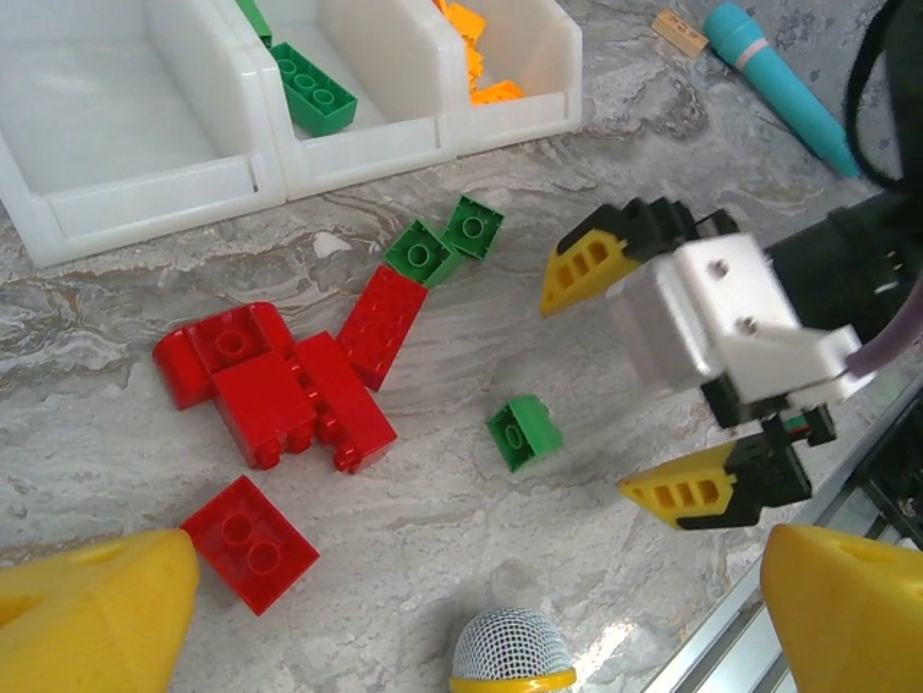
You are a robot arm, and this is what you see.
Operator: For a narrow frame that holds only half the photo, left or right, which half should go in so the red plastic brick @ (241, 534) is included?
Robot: Left.
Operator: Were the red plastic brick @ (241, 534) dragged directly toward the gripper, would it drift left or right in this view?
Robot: Right.
